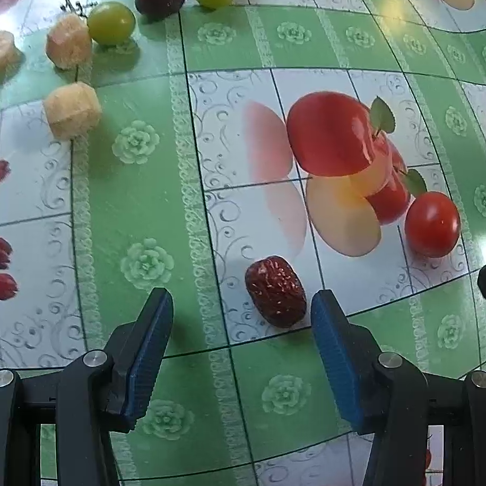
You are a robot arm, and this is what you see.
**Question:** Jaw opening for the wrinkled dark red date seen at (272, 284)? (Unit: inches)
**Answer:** 0.8

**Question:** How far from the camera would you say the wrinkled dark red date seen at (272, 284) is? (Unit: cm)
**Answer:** 12.5

